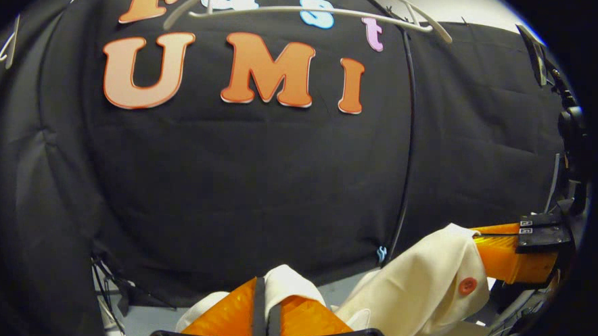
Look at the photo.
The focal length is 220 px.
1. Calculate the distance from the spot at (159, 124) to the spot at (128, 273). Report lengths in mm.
764 mm
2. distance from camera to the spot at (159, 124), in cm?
59.5 cm
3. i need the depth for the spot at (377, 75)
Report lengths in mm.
875 mm
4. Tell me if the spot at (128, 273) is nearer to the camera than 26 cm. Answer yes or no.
No
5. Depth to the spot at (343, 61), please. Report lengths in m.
0.812 m
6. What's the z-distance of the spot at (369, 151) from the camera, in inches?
37.3 in
